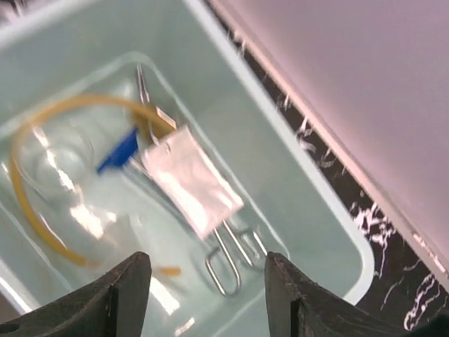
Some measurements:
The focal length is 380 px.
The span of the white tag at (179, 166) from edge to edge is 2.2 inches.
Measured along its longest side, the white tag at (179, 166) is about 3.8 inches.
The direct distance between the lid at (443, 87) and the white tag at (179, 166) works out to 10.0 inches.
